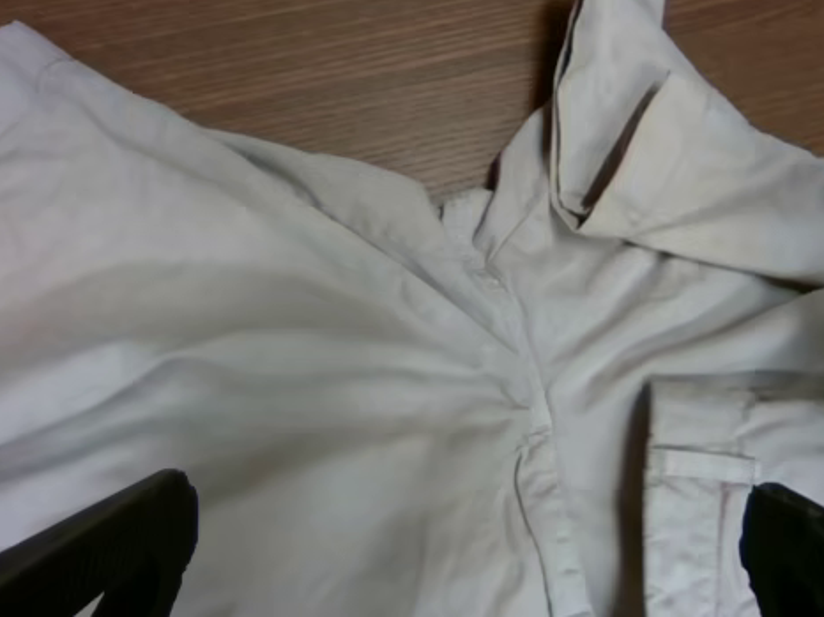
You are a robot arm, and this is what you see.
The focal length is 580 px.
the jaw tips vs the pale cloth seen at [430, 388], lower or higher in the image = lower
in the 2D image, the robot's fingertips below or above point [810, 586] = above
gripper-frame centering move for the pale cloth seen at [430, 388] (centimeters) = 2.2 left and 9.5 down
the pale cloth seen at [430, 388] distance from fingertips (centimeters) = 19.6
